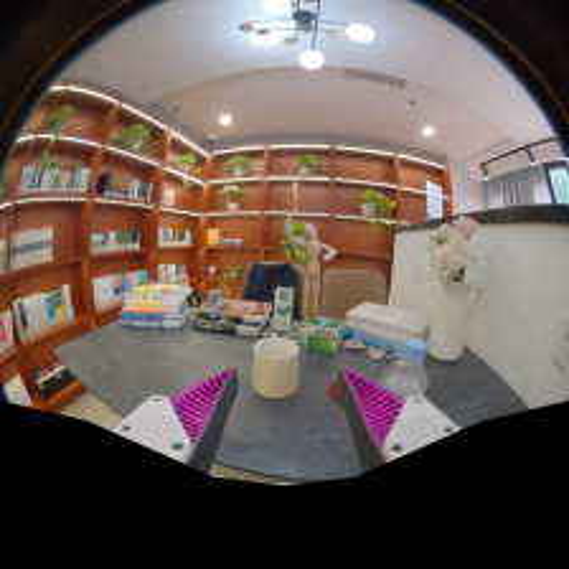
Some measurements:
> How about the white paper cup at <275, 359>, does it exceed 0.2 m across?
no
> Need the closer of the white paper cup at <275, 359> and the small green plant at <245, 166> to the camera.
Between the small green plant at <245, 166> and the white paper cup at <275, 359>, the nearer to the camera turns out to be the white paper cup.
